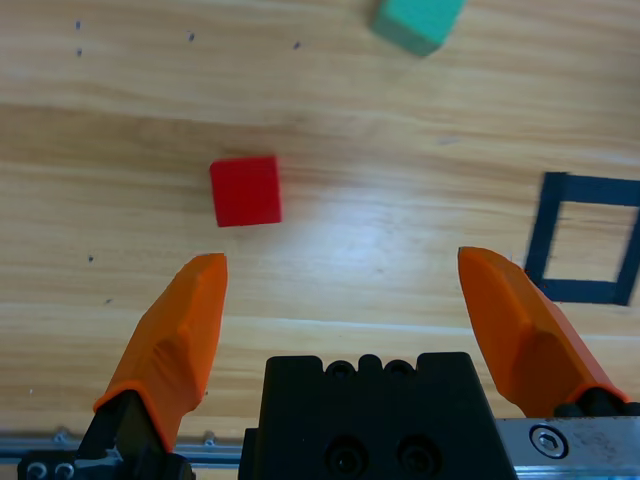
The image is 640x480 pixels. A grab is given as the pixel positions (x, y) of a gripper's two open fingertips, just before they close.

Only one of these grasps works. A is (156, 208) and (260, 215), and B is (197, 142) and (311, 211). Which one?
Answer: B

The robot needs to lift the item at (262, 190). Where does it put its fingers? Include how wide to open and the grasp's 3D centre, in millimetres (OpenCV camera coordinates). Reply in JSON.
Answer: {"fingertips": [[203, 190], [296, 184]], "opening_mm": 62, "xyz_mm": [-46, -38, 266]}

